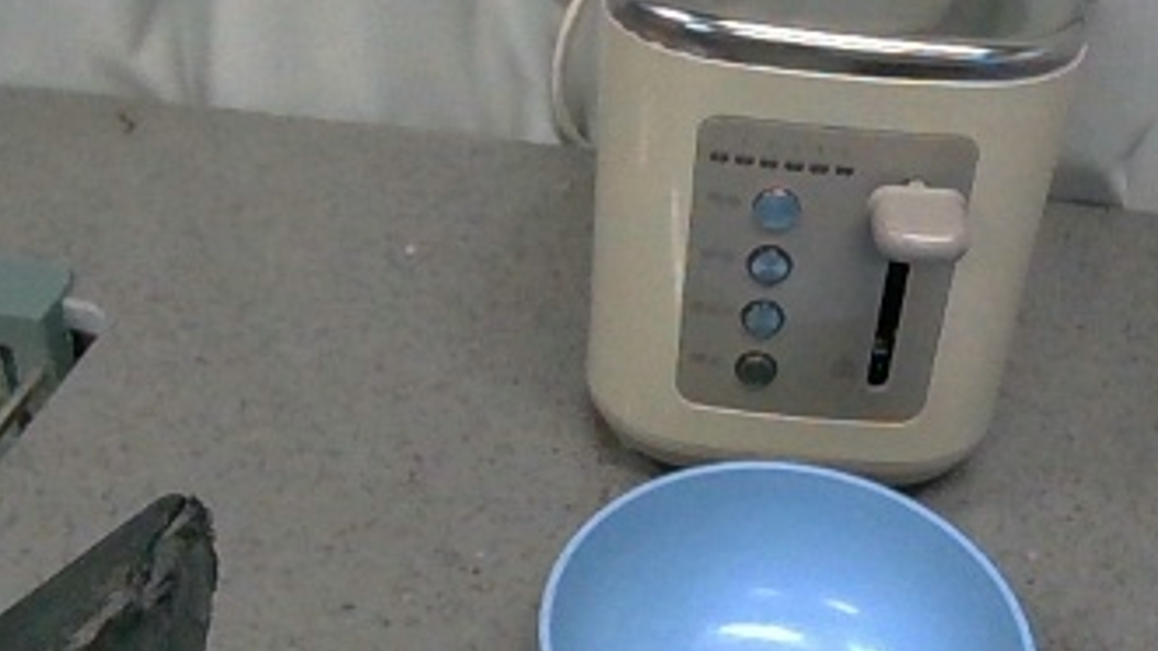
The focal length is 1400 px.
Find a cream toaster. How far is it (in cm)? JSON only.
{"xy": [841, 26], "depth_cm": 40.5}
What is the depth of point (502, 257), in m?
0.62
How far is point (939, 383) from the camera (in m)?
0.47
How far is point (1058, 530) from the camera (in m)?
0.50
